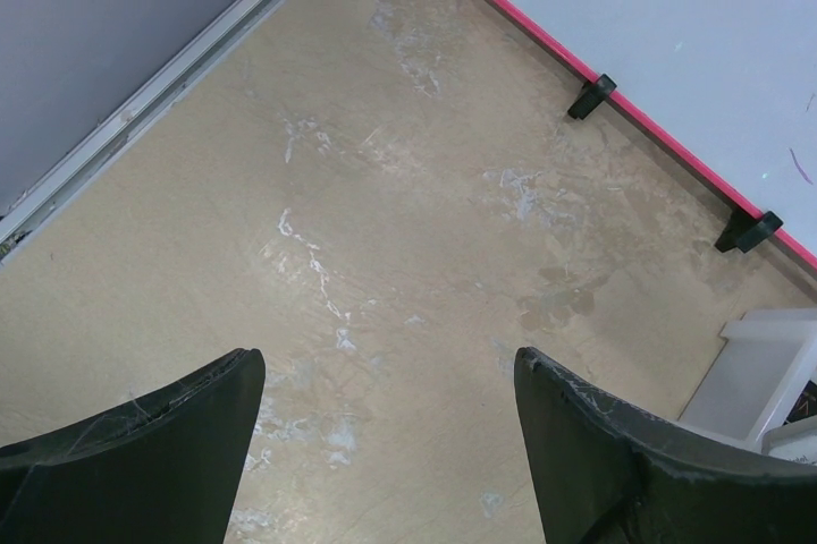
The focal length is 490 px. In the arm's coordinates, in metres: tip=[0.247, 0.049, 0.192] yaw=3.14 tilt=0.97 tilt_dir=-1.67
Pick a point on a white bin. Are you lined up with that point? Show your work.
White bin: pixel (791, 346)
Where the gripper would land, going straight down: (361, 350)
Offset right in the image ~ 0.261 m
Offset up in the image ~ 0.002 m
Image right, in the arm's axes = (cos(yaw), sin(yaw)) = (cos(3.14), sin(3.14)) = (-1.000, 0.002)
Image up, in the arm's axes = (-sin(yaw), cos(yaw)) = (-0.002, -1.000)
Move = offset right * image right + offset up * image up = 0.261 * (-1.000, 0.002) + 0.002 * (-0.002, -1.000) = (-0.261, -0.001) m
Target = tip + move = (0.247, 0.049) + (-0.261, -0.001) = (-0.014, 0.048) m
Length of the move = sqrt((-0.261)**2 + (-0.001)**2) = 0.261 m
Lined up (within 0.02 m)? 0.261 >= 0.02, so no
